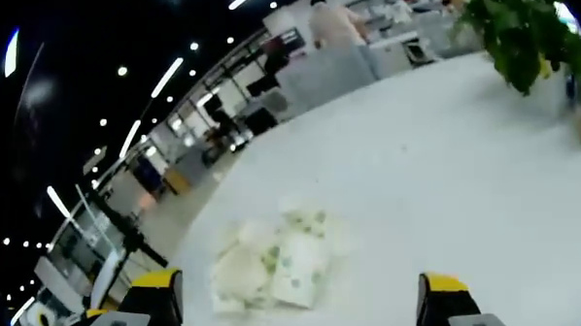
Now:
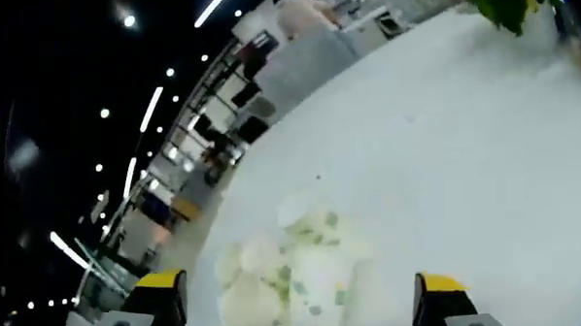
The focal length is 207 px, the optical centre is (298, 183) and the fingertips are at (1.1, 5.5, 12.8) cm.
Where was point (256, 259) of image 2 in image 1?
[252, 236]
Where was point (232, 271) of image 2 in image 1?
[229, 242]
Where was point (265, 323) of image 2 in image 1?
[251, 289]
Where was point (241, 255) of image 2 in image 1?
[239, 230]
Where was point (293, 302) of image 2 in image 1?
[278, 275]
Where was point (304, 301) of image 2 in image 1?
[288, 274]
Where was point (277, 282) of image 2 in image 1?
[266, 258]
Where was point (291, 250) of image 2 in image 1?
[283, 233]
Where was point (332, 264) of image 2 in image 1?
[314, 251]
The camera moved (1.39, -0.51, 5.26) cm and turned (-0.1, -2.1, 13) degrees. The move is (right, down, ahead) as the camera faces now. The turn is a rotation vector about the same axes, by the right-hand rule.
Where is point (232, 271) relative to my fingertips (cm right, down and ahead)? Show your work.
Same point in image 1: (229, 242)
Lens distortion: too large to triangulate
Depth by eye ~ 24.5 cm
Right of the camera ~ -8.7 cm
Down from the camera ~ 11.5 cm
Offset = (right, down, depth) - fingertips = (-8.7, 11.5, 24.5) - (1.1, 5.5, 12.8) = (-9.8, 6.0, 11.7) cm
Would the fingertips close on that exact spot? no
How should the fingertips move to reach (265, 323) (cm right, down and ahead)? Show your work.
Same point in image 1: (251, 289)
Lens distortion: too large to triangulate
Depth by eye ~ 17.7 cm
Right of the camera ~ -3.4 cm
Down from the camera ~ 14.5 cm
Offset = (right, down, depth) - fingertips = (-3.4, 14.5, 17.7) - (1.1, 5.5, 12.8) = (-4.5, 9.0, 4.9) cm
Would the fingertips close on that exact spot? no
